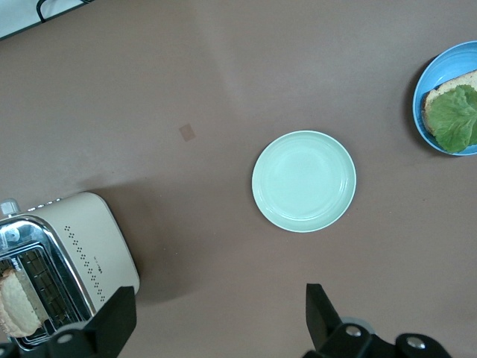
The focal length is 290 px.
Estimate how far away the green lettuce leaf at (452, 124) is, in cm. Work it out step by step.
Real size ≈ 11.1 cm
Edges: (452, 89), (452, 152)
Apparent size = 152 − 89 = 63 px
Distance = focal length × real size / apparent size = 290 × 11.1 / 63 = 51.1 cm
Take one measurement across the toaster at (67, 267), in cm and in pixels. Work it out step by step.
Real size ≈ 19.2 cm
Edges: (22, 274), (132, 259)
Apparent size = √((132 − 22)² + (274 − 259)²) = 111 px
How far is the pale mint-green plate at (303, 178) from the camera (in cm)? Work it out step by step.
Real size ≈ 20.0 cm
Edges: (252, 181), (355, 181)
Apparent size = 355 − 252 = 103 px
Distance = focal length × real size / apparent size = 290 × 20.0 / 103 = 56.3 cm
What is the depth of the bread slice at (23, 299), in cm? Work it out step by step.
Real size ≈ 8.3 cm
Edges: (23, 277), (23, 336)
Apparent size = 336 − 277 = 59 px
Distance = focal length × real size / apparent size = 290 × 8.3 / 59 = 40.8 cm
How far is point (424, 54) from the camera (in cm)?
52.3
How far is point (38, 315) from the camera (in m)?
0.450
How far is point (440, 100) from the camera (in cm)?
51.4
